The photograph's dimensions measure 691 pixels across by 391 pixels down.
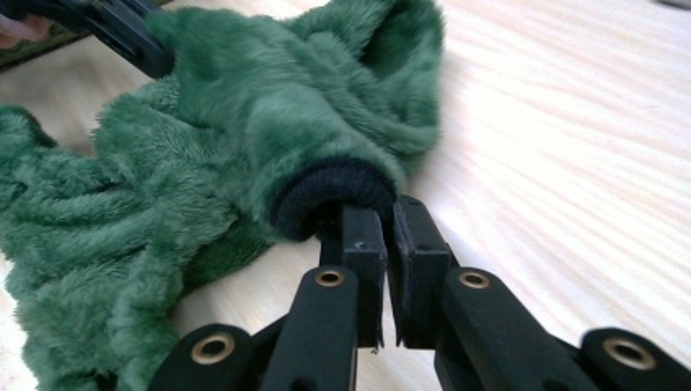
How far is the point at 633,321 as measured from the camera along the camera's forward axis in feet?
0.445

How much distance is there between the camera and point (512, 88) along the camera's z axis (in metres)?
0.212

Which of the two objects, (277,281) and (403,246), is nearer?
(403,246)

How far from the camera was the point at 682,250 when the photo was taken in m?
0.149

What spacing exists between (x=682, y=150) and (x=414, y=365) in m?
0.173

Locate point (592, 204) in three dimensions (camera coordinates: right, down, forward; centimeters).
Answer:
(11.6, 0.4, 16.5)

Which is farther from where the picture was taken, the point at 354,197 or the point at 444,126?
the point at 444,126

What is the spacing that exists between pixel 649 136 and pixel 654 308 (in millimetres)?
96

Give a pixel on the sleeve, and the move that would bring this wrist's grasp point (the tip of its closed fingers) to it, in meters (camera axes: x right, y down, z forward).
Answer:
(246, 123), offset (-0.040, -0.029, -0.001)

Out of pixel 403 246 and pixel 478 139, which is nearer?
pixel 403 246

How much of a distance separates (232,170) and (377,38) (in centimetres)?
12.6

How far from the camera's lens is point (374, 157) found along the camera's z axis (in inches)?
4.04

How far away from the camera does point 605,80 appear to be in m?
0.209

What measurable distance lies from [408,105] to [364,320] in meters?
0.128

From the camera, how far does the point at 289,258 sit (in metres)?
0.163

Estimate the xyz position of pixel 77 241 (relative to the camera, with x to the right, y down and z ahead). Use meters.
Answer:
(-0.095, 0.017, 0.125)

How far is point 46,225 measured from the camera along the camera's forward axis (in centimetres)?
13.5

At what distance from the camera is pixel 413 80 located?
0.182 meters
